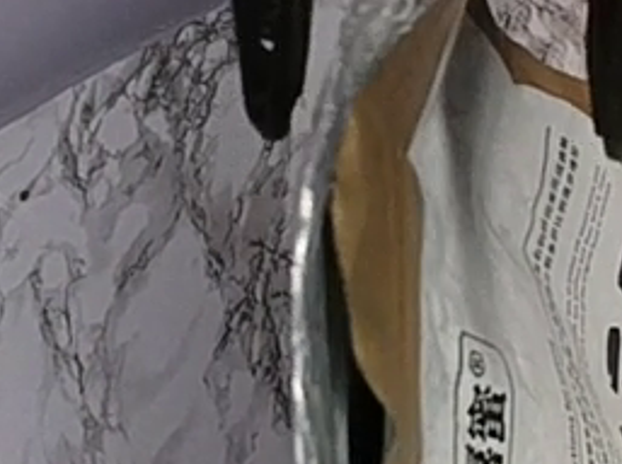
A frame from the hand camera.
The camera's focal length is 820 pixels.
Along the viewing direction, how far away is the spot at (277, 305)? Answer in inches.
19.1
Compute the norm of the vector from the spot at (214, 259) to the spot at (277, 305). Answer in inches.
2.5
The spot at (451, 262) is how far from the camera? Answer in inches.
5.3
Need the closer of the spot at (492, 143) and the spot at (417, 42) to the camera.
spot at (417, 42)
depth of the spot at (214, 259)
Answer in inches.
20.6
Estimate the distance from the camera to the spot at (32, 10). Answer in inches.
27.6
